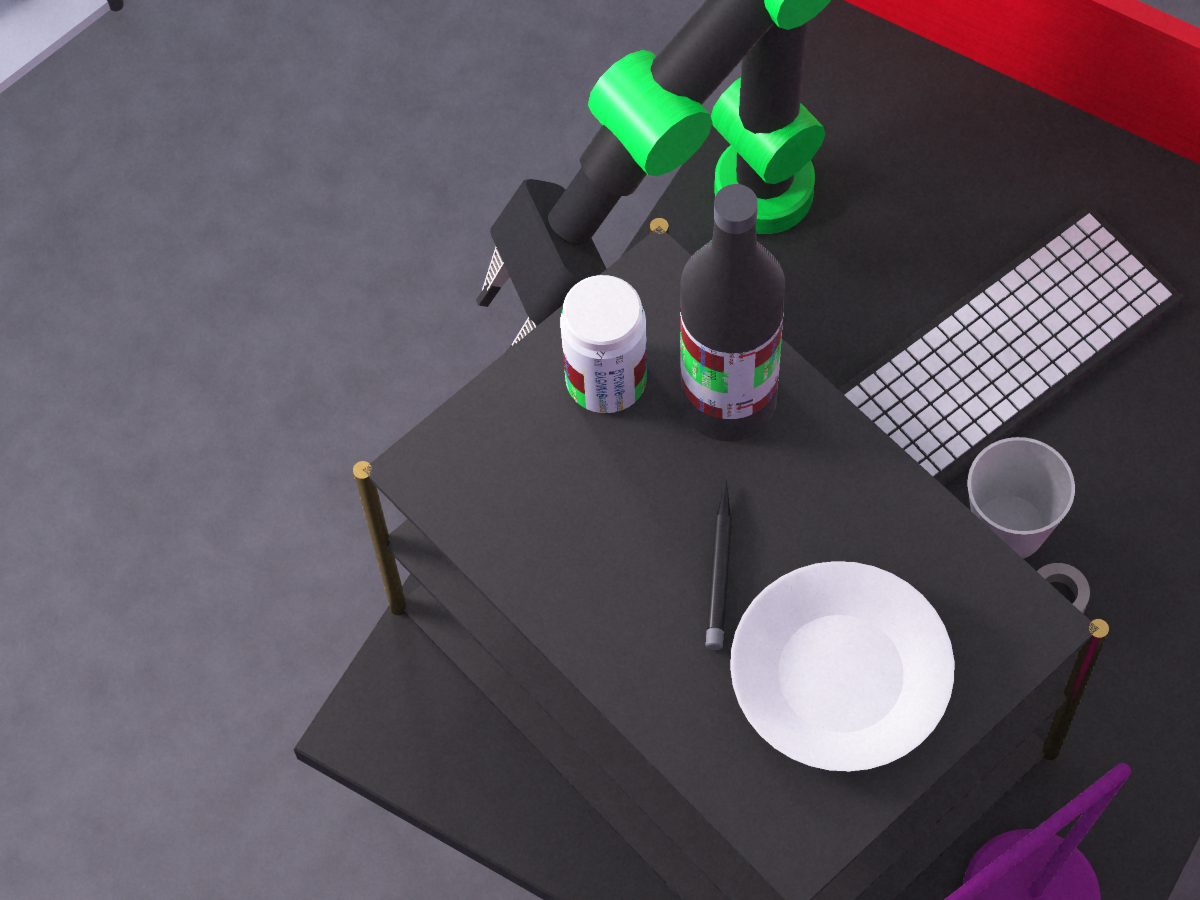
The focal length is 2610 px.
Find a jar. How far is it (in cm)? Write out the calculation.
Location: (604, 344)
Endpoints: (562, 345), (645, 342)
Apparent span = √((645 - 562)² + (345 - 342)²) = 83 px
Actual span ≈ 6.3 cm
Depth = focal length × actual span / apparent span = 2610 × 6.3 / 83 = 198.1 cm
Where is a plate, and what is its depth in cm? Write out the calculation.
Location: (842, 666)
Endpoints: (730, 666), (953, 666)
Apparent span = 953 - 730 = 223 px
Actual span ≈ 16.6 cm
Depth = focal length × actual span / apparent span = 2610 × 16.6 / 223 = 194.3 cm
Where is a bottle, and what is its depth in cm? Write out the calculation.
Location: (731, 324)
Endpoints: (681, 312), (783, 312)
Apparent span = 783 - 681 = 102 px
Actual span ≈ 7.4 cm
Depth = focal length × actual span / apparent span = 2610 × 7.4 / 102 = 189.4 cm
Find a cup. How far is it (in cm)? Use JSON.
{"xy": [1020, 491], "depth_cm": 232.2}
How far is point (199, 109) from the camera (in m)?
3.311
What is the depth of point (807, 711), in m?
1.944
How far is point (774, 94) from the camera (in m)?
2.275
